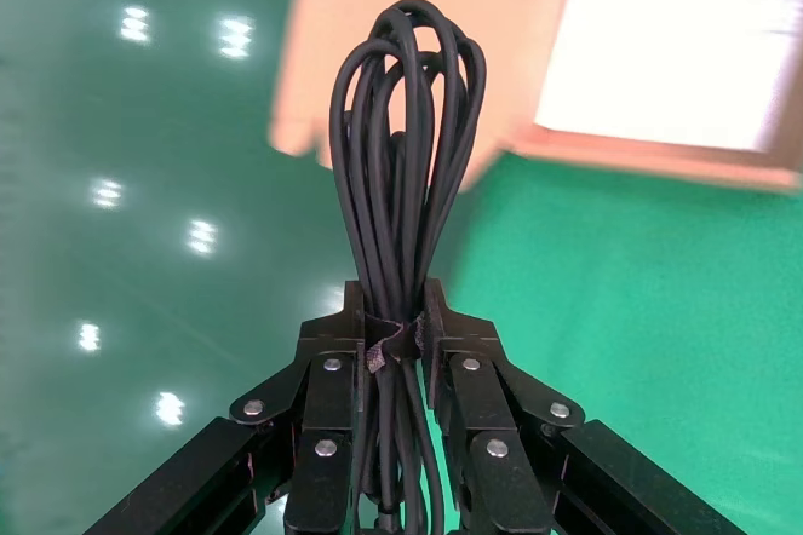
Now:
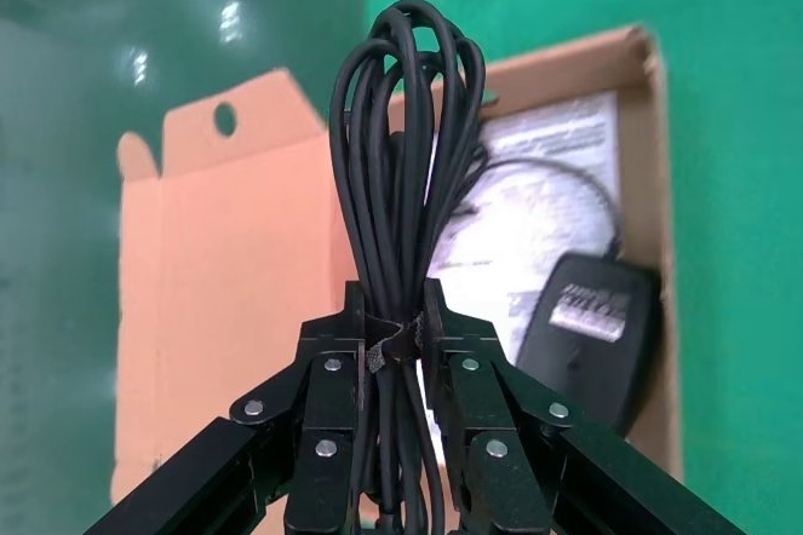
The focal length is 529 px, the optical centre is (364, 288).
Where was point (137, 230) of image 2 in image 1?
out of view
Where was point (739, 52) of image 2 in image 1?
out of view
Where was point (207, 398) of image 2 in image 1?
[338, 27]
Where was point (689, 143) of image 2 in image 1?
out of view
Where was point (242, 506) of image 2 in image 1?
on the gripper
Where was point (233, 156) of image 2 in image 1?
out of view
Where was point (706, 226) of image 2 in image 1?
out of view
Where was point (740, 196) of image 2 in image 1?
out of view
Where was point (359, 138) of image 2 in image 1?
moved
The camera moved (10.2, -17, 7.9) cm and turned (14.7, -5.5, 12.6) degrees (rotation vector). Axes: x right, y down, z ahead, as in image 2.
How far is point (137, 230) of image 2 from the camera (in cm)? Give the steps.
Same point in image 1: out of view, so can't triangulate
Depth by eye ≈ 44.0 cm
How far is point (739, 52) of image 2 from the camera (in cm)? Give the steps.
Same point in image 1: out of view, so can't triangulate
Depth by eye ≈ 22.7 cm
